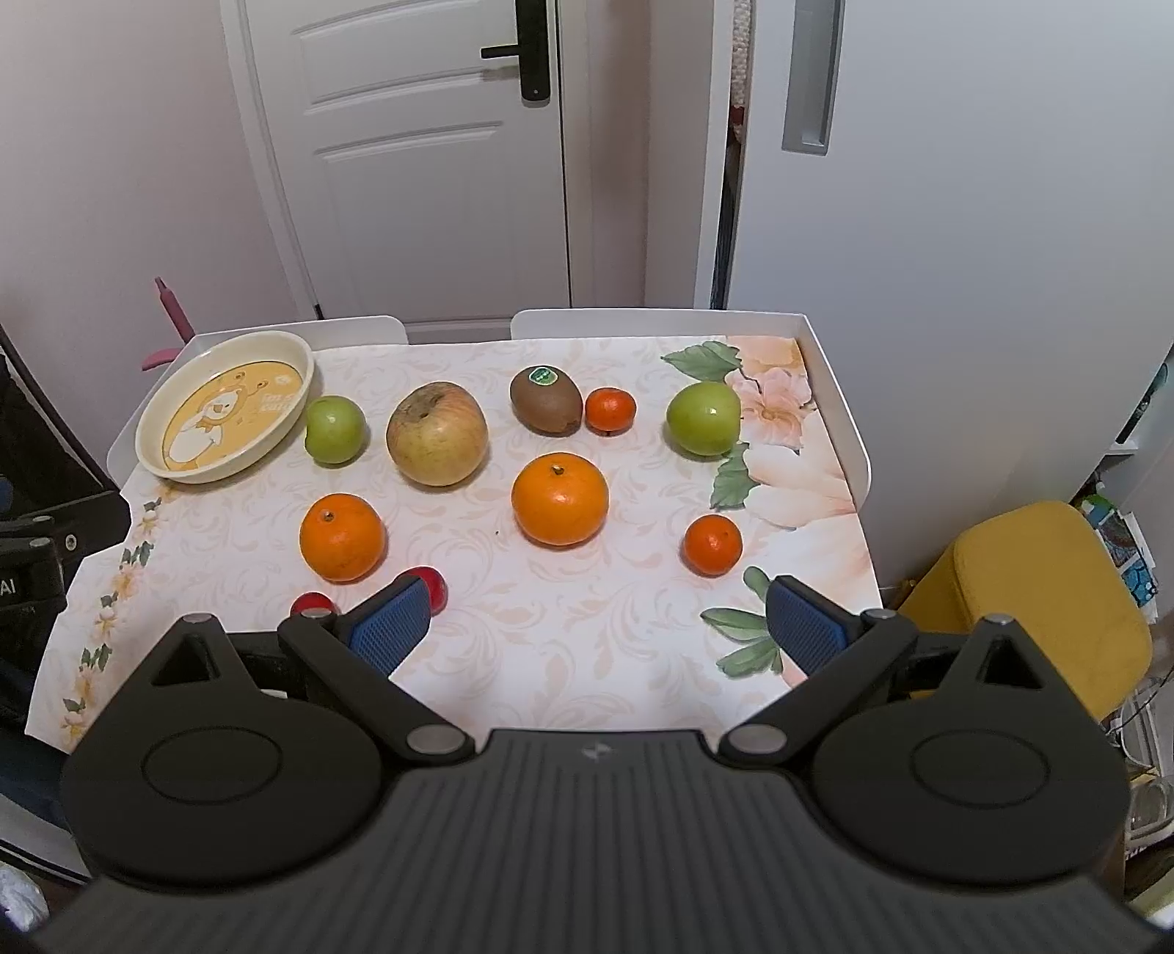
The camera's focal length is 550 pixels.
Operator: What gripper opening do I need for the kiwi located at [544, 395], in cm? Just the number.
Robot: 5.5
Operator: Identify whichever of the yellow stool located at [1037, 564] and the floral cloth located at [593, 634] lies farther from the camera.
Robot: yellow stool
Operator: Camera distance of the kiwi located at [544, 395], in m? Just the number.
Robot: 0.409
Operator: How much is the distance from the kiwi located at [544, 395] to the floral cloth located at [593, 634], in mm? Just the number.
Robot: 183
